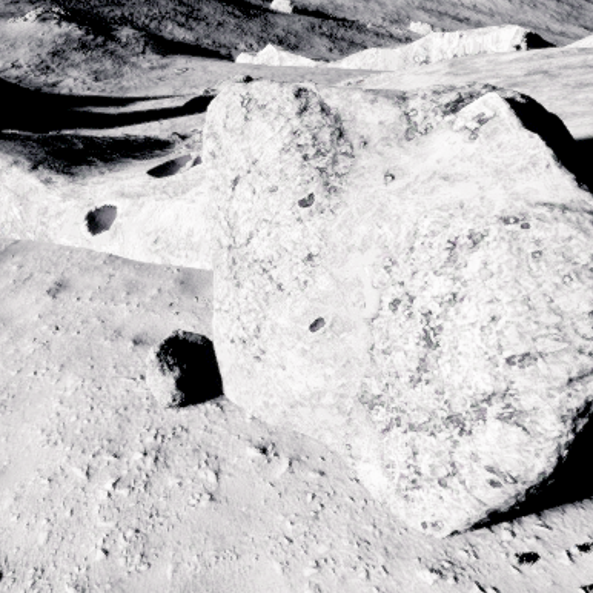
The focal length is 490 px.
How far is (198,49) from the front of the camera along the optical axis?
59.4m

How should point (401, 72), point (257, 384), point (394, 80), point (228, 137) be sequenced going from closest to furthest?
point (228, 137), point (257, 384), point (394, 80), point (401, 72)

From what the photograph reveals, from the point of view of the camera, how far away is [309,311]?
3.31 metres

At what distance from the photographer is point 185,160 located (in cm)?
955

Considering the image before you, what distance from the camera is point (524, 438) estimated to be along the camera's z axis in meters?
2.48

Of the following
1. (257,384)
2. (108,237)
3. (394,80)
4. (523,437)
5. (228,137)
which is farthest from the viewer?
(394,80)

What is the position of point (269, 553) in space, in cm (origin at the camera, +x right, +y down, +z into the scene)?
(-17, 152, 292)

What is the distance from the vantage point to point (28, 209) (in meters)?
8.85

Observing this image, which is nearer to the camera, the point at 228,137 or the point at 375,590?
the point at 375,590

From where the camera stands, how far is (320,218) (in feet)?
10.5

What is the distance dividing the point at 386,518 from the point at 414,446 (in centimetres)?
50

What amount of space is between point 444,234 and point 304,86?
1.48 m

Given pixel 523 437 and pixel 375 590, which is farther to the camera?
pixel 375 590

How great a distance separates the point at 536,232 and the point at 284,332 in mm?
1617

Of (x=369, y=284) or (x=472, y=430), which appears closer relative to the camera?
(x=472, y=430)

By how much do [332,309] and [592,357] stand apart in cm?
139

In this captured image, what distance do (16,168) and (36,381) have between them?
660 cm

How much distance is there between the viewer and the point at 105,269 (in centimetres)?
715

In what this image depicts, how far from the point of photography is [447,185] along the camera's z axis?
295cm

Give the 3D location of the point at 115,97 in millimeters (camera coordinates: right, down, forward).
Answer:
(-10308, -11309, 26742)

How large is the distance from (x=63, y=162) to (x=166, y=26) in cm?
7697

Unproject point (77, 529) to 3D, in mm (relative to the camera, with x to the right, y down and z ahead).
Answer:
(-1502, 1588, 3205)

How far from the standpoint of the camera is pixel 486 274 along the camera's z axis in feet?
8.47
